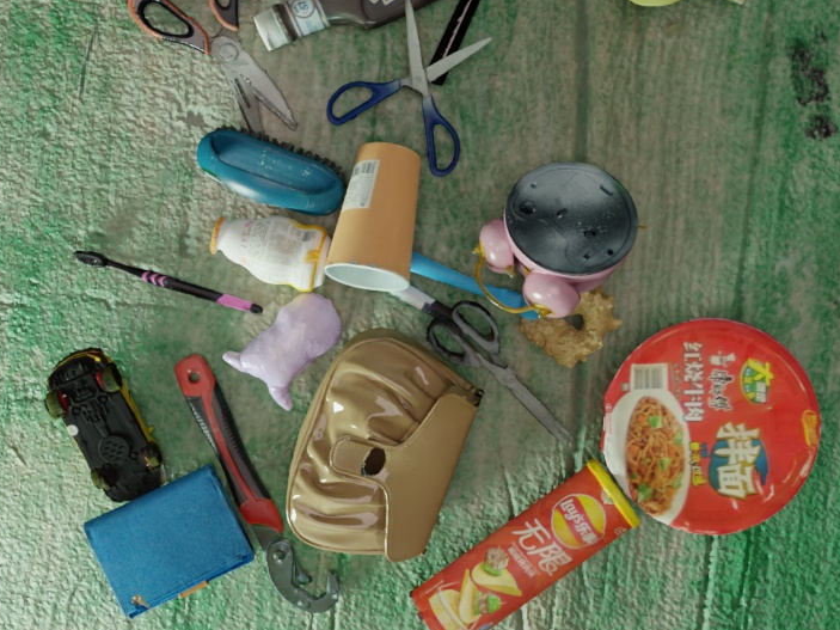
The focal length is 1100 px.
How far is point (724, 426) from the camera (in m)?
0.969
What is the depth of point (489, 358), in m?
1.009
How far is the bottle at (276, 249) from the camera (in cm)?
101.4
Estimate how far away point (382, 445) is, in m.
0.945
